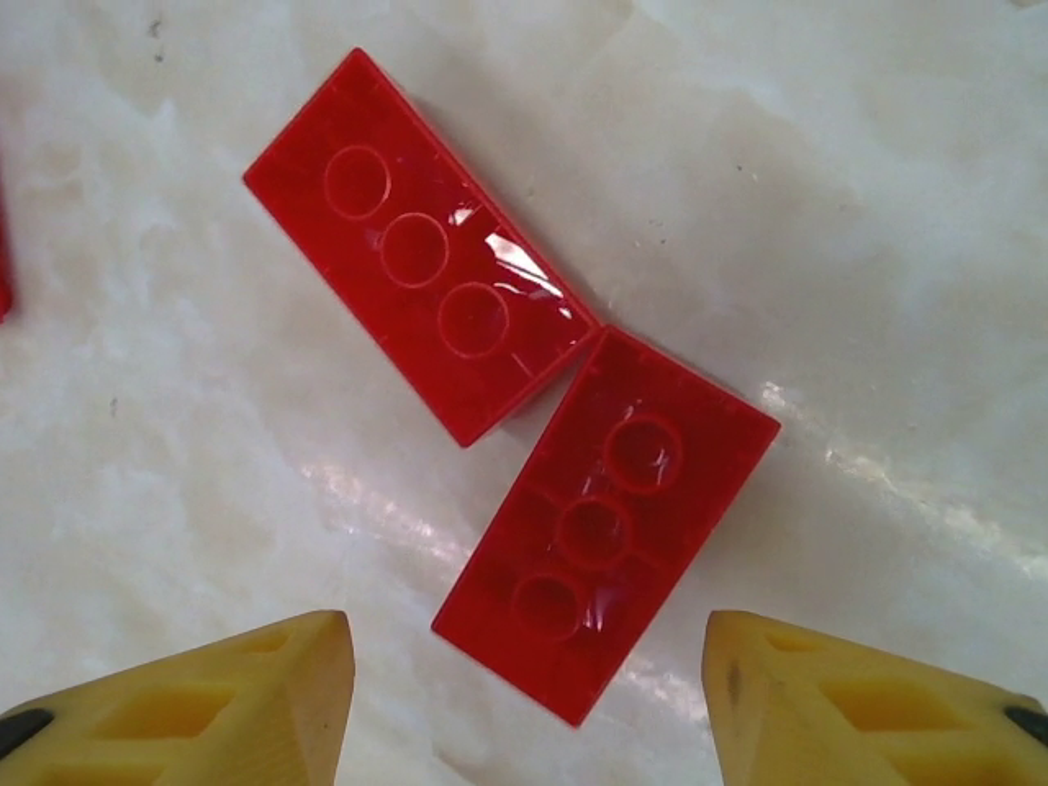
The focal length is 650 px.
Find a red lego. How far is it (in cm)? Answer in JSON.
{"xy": [645, 454], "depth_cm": 10.8}
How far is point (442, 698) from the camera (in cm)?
14.4
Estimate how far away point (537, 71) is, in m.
0.124
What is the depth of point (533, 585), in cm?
11.3
